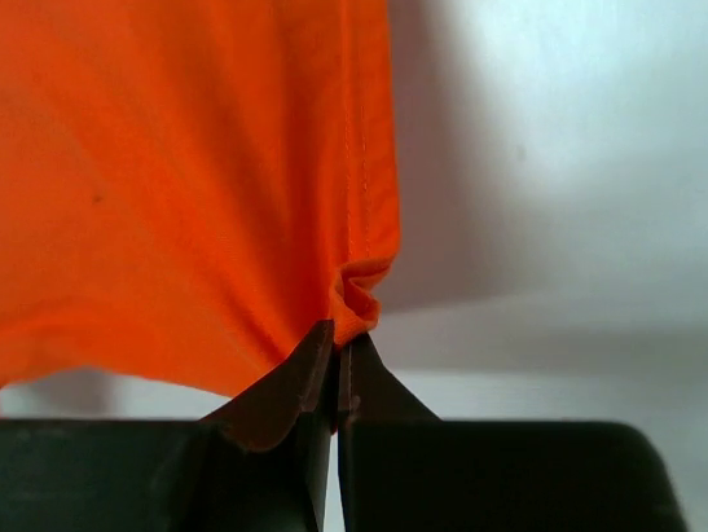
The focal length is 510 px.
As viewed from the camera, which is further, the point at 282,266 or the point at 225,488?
the point at 282,266

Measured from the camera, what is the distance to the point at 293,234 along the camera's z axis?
175mm

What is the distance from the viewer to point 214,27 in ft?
0.56

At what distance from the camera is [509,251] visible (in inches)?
9.98

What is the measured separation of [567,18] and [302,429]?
222 millimetres

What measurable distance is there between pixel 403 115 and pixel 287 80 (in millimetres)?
110

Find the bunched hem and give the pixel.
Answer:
(359, 290)

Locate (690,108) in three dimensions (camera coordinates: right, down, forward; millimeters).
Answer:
(138, -65, 206)

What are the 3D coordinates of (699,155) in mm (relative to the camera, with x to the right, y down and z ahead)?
(143, -46, 207)

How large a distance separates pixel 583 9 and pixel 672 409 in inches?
7.30

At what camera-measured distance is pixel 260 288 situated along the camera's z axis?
174 mm

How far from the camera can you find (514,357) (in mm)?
263

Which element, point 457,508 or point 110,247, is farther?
point 110,247

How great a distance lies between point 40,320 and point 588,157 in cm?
25.4

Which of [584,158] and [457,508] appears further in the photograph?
[584,158]

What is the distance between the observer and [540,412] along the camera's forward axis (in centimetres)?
26.3

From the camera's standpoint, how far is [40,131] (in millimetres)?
198

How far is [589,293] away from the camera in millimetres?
239
